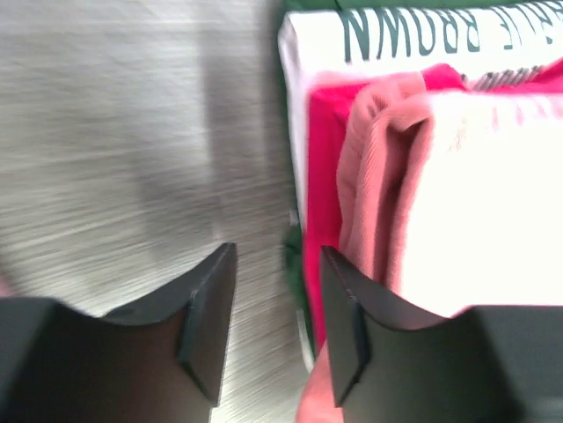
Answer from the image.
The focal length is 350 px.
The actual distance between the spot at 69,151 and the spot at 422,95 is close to 12cm.
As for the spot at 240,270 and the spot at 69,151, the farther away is the spot at 240,270.
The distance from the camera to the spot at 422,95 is 11cm.
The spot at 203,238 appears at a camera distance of 16cm.
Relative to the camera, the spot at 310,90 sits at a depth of 14cm.
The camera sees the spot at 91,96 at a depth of 12cm.
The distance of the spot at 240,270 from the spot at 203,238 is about 3cm.
